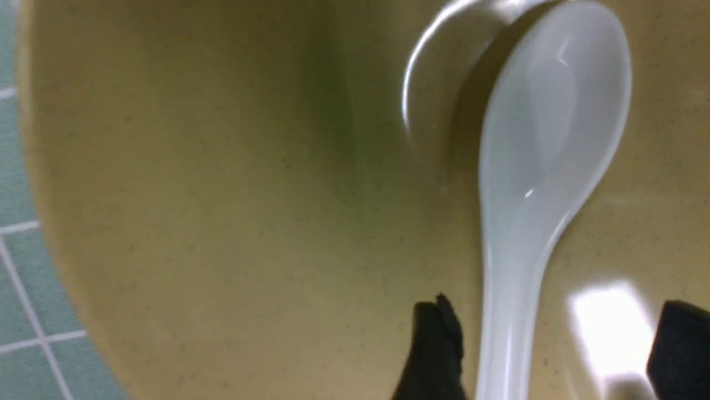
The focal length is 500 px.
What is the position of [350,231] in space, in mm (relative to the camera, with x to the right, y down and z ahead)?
(-5, 7, 161)

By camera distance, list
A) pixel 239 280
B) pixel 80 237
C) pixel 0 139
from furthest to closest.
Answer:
pixel 0 139 → pixel 239 280 → pixel 80 237

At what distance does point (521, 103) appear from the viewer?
0.163 m

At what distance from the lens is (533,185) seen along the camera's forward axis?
16.9 centimetres

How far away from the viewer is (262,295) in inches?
5.83

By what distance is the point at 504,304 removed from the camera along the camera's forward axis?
16.9 cm

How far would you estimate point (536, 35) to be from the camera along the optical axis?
0.158 metres

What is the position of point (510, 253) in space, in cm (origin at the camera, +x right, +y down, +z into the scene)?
(4.9, 1.5, 16.9)

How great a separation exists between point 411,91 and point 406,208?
3.8 centimetres

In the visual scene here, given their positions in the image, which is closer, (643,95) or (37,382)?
(643,95)

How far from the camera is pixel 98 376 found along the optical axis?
0.711ft

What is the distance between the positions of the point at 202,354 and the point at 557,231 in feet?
0.385

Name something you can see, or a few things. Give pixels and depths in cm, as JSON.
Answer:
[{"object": "spoon", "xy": [543, 166], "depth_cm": 16.8}, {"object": "yellow bowl", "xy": [222, 194], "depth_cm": 14.5}]

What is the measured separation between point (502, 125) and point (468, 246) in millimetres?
41

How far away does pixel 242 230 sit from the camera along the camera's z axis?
14.8cm

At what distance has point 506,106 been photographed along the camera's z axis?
163mm

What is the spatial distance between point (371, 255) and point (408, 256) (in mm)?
13

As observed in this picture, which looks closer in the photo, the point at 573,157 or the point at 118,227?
the point at 118,227
